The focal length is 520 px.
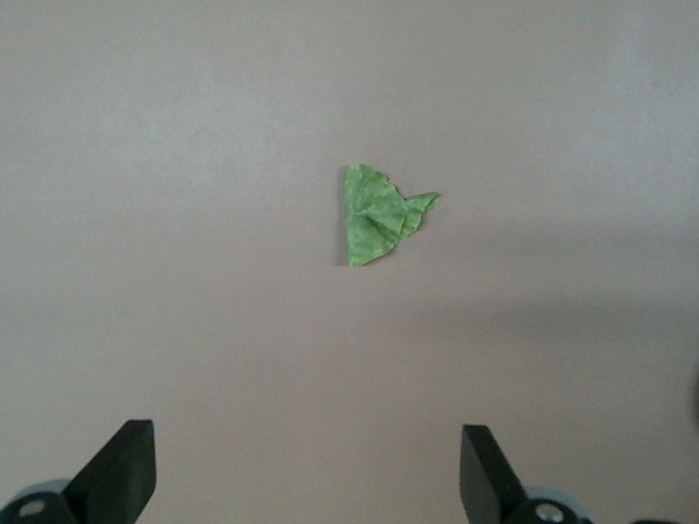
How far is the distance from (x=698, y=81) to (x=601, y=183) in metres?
0.145

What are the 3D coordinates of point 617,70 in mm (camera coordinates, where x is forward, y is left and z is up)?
(560, -290, 207)

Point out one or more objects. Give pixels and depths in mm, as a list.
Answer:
- lettuce [379,212]: 584 mm

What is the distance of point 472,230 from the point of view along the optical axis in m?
0.592

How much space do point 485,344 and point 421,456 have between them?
0.157 metres

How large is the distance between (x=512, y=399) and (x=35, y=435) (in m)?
0.595

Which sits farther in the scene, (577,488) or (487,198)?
(577,488)

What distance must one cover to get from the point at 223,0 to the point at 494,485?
0.592 meters

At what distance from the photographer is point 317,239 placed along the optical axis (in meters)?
0.602

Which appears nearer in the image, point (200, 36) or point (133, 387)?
point (200, 36)

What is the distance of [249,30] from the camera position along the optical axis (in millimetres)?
572

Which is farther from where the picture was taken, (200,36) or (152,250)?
(152,250)

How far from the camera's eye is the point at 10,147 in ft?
1.980

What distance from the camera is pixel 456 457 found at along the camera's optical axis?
629 millimetres

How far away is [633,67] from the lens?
55.9 cm

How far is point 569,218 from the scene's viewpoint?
585mm

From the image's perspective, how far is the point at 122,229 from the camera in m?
0.611

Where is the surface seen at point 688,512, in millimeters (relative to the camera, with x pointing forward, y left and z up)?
(625, -403, -298)
